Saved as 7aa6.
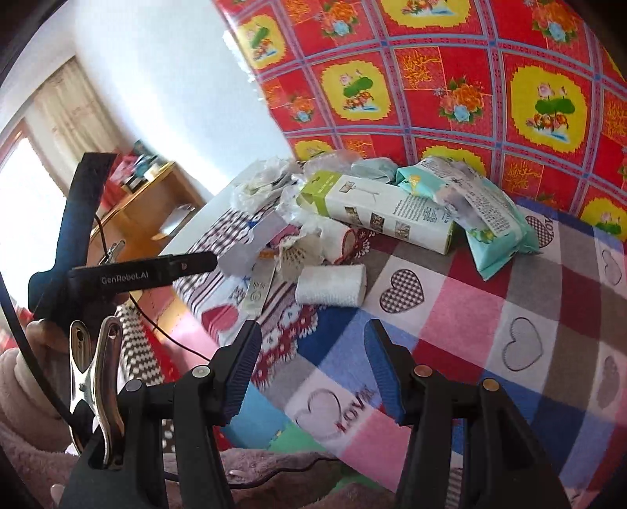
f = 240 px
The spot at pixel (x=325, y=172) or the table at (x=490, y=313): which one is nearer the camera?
The table at (x=490, y=313)
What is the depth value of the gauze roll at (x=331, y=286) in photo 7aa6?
About 27.0 centimeters
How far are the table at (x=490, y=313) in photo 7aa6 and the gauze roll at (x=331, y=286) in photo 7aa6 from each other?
About 17.8 centimeters
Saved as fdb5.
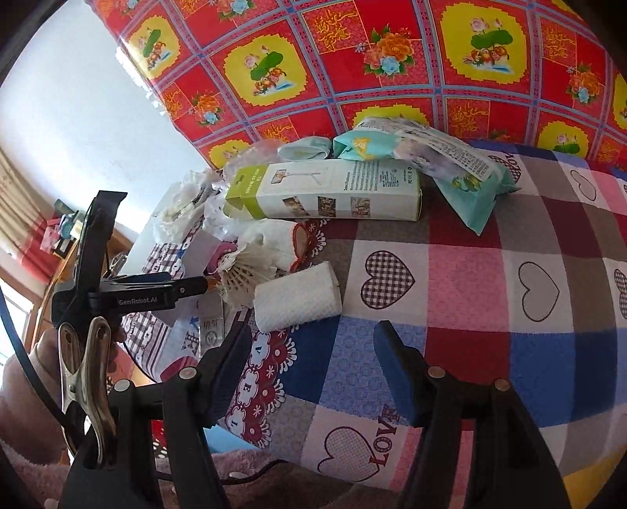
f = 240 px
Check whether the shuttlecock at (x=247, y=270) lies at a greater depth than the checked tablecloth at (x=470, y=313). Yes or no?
Yes
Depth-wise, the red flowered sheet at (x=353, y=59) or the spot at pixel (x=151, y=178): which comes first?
The red flowered sheet at (x=353, y=59)
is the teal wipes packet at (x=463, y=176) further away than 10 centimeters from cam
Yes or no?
Yes
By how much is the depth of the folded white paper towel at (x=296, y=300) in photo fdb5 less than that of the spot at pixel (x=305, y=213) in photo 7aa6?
14.4 centimeters
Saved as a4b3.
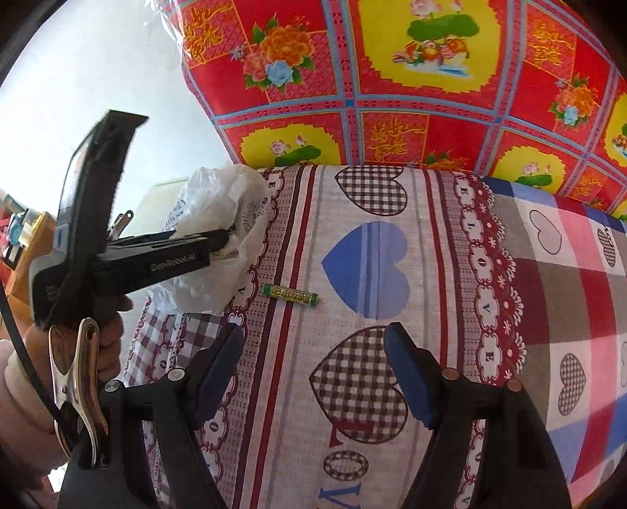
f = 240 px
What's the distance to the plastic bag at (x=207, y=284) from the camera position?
About 18.5 centimeters
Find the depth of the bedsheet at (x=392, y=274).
About 19.5 centimeters
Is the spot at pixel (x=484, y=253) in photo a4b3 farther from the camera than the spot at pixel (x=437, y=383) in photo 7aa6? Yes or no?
Yes
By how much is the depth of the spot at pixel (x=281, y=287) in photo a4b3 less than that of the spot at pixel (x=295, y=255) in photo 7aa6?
9.9 centimeters
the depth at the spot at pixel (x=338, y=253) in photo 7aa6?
About 29.3 centimeters
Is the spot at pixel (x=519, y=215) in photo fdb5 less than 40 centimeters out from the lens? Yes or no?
Yes
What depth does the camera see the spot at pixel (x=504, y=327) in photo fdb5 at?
About 14.4 centimeters
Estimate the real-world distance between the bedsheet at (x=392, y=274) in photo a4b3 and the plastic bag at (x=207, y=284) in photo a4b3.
About 15.3 centimeters
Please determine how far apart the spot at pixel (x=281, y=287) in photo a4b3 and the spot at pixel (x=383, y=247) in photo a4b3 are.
About 9.5 centimeters
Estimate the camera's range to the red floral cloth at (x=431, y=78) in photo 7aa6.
About 22.2 centimeters
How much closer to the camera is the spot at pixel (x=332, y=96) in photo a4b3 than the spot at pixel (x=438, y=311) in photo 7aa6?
3.0 centimeters
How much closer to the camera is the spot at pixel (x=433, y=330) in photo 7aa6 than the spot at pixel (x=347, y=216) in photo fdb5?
3.4 centimeters
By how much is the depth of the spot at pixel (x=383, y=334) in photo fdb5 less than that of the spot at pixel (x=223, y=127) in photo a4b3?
13.8 centimeters
